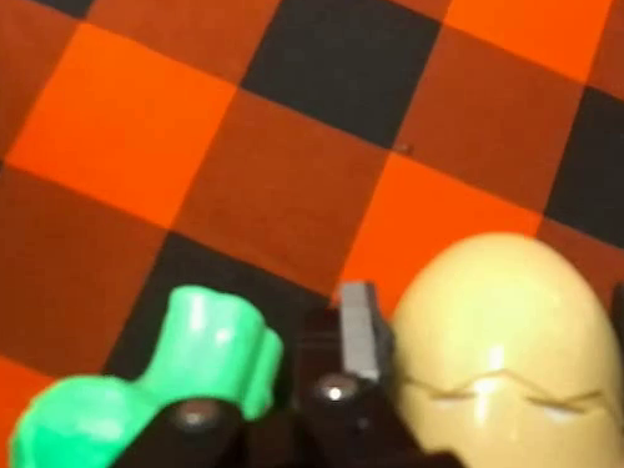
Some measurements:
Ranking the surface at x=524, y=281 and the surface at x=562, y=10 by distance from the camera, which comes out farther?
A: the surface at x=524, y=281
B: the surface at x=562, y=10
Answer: B
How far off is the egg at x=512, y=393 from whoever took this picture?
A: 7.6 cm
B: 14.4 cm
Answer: B
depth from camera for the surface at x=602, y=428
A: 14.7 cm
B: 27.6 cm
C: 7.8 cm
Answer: A
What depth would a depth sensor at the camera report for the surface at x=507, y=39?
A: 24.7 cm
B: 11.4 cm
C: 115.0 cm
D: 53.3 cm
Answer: A
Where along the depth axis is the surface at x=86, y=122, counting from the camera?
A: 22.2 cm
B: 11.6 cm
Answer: A
